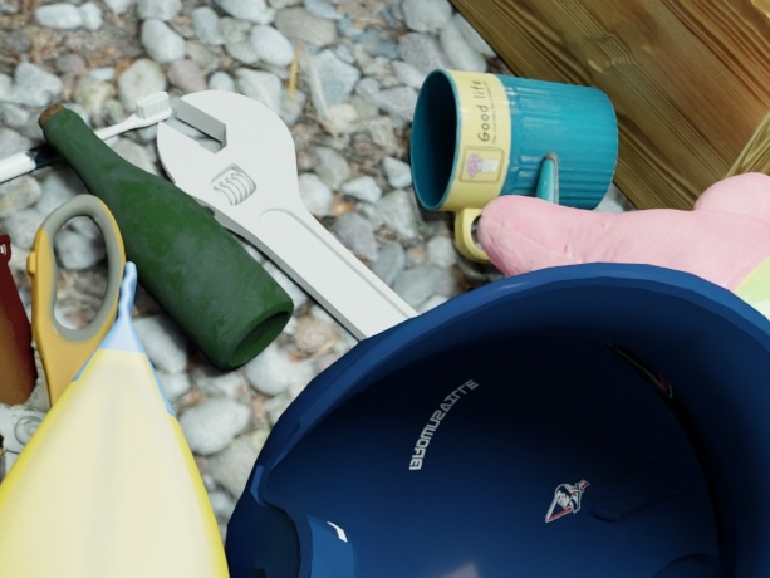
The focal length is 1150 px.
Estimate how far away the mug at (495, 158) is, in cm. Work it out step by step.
Edge pixels: (409, 158), (617, 158)
Physical span ≈ 12.8 cm
Apparent span = 617 - 409 = 208 px
Distance = focal length * physical span / apparent span = 1150 * 12.8 / 208 = 70.8 cm
